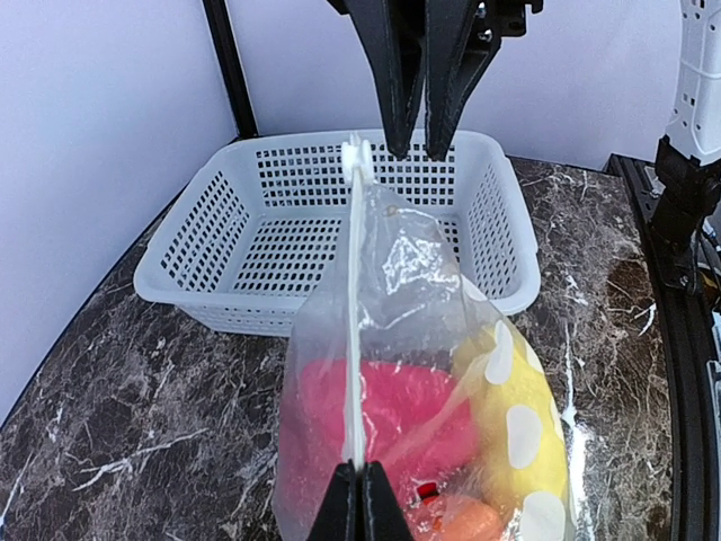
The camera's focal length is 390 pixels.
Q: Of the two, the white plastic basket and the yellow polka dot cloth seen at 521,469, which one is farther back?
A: The white plastic basket.
